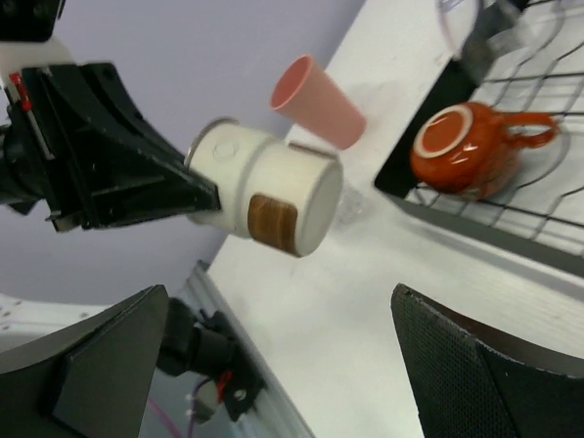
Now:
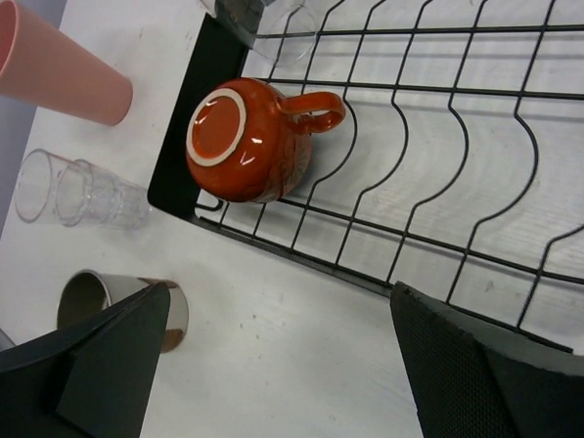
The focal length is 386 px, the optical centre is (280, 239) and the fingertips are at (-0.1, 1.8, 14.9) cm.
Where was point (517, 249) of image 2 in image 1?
out of view
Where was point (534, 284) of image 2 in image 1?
out of view
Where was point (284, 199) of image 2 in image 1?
[485, 200]
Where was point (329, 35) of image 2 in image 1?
[554, 78]
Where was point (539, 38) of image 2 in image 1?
out of view
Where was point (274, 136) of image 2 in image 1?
[489, 143]
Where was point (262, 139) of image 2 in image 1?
[478, 145]
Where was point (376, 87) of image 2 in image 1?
out of view
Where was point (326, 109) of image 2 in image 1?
[540, 127]
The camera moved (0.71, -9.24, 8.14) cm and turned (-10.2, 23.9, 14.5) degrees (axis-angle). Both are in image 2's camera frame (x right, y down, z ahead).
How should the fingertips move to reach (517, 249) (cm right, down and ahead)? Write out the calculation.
Same point in image 1: out of view, so can't triangulate
Estimated depth ≈ 21.0 cm
Right of the camera ≈ 13.1 cm
Down from the camera ≈ 0.6 cm
From the fingertips = (right, down, depth) − fingertips = (13.1, 0.6, 21.0) − (-0.1, 1.8, 14.9) = (13.2, -1.2, 6.1) cm
Would the fingertips close on that exact spot? no
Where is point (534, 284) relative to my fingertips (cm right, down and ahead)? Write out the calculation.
Same point in image 1: out of view, so can't triangulate
Estimated depth ≈ 20.0 cm
Right of the camera = (x − centre x) × depth / focal length = (534 − 280) × 20.0 / 386 = 13.2 cm
Down from the camera = (y − centre y) × depth / focal length = (284 − 239) × 20.0 / 386 = 2.3 cm
From the fingertips = (right, down, depth) − fingertips = (13.2, 2.3, 20.0) − (-0.1, 1.8, 14.9) = (13.3, 0.5, 5.1) cm
Would the fingertips close on that exact spot? no
